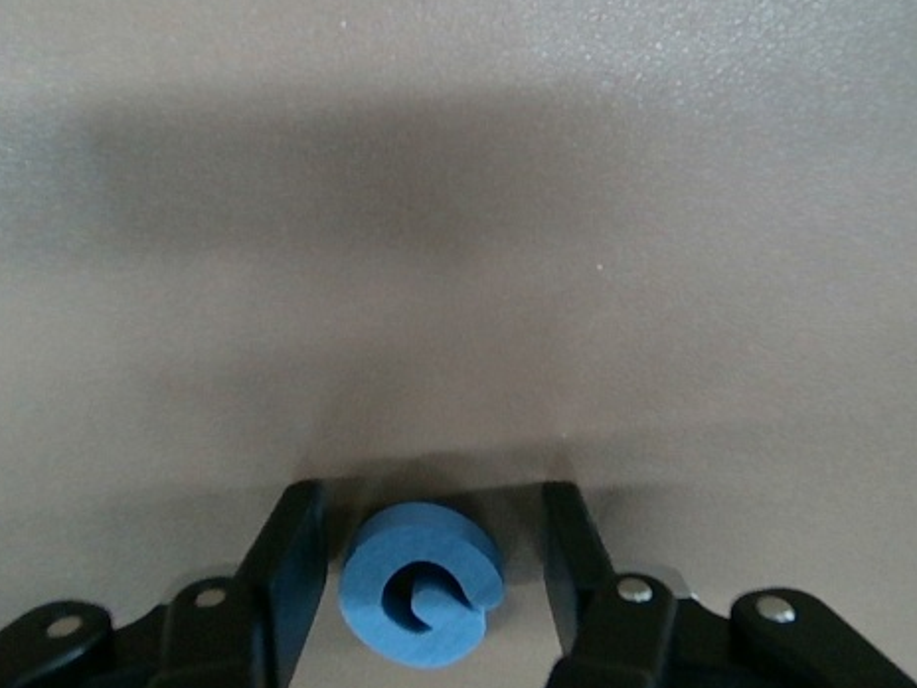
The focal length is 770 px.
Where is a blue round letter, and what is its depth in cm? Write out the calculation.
Position in the image: (423, 584)
Opposite edges: (383, 654), (457, 512)
Apparent size = √((457 - 383)² + (654 - 512)²) = 160 px
True size ≈ 3.3 cm
Distance = focal length · true size / apparent size = 770 · 3.3 / 160 = 15.9 cm
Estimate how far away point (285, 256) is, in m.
0.144
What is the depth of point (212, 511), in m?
0.154
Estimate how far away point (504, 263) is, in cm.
14.3
